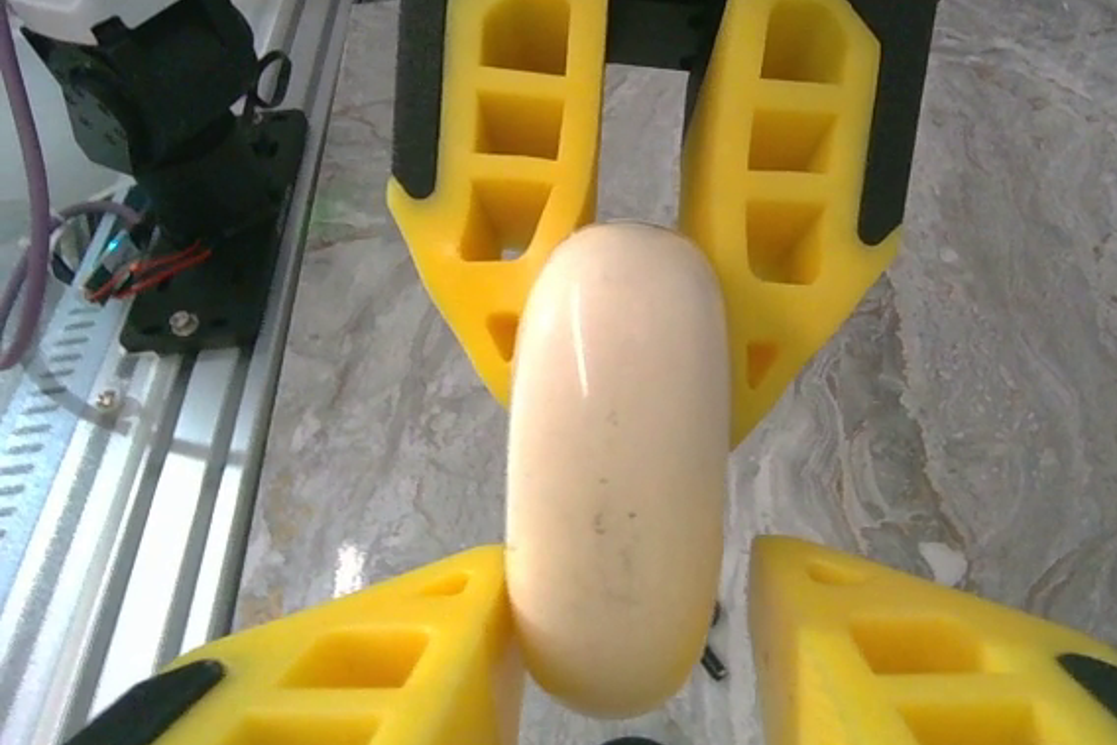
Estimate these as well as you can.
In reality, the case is 22 millimeters wide.
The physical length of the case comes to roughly 51 millimeters.
